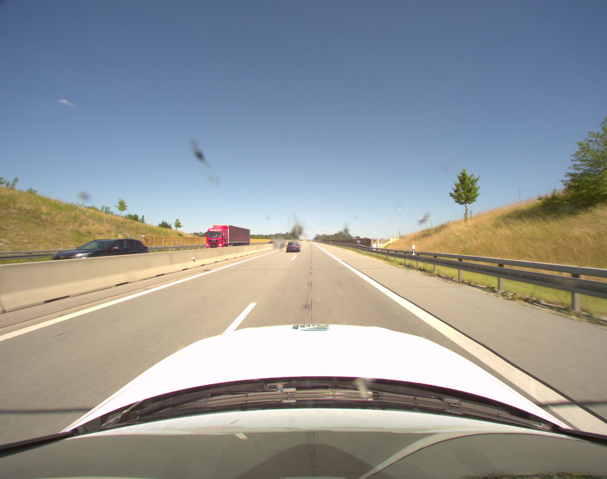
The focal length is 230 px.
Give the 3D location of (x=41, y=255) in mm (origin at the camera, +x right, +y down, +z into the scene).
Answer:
(-19742, 1306, 16828)

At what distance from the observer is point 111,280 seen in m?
7.53

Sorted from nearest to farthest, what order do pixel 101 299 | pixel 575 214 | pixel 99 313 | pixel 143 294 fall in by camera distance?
pixel 99 313 → pixel 101 299 → pixel 143 294 → pixel 575 214

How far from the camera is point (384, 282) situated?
799 centimetres

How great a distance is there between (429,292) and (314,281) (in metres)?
3.77

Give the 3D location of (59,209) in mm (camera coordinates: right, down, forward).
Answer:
(-32682, -3718, 29896)

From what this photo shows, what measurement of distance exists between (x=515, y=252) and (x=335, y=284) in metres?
11.5

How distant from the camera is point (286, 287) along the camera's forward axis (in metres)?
7.31

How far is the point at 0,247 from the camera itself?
1834cm

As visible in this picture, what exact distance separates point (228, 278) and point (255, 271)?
2.10 metres

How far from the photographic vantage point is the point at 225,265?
14.0m

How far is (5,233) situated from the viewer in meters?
20.4

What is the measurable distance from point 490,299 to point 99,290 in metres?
10.9

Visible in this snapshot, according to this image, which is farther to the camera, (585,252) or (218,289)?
(585,252)

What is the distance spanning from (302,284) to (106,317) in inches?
193

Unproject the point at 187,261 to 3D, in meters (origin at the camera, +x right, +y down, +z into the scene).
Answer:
(-6.60, 1.26, 12.43)

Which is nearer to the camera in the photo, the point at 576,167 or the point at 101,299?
the point at 101,299

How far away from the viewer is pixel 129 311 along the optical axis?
4.96 m

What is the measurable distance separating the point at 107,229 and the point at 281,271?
3376 cm

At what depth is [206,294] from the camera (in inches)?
258

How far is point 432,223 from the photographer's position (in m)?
28.4

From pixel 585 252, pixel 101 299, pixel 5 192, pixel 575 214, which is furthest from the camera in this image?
pixel 5 192

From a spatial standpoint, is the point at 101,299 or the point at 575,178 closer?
the point at 101,299
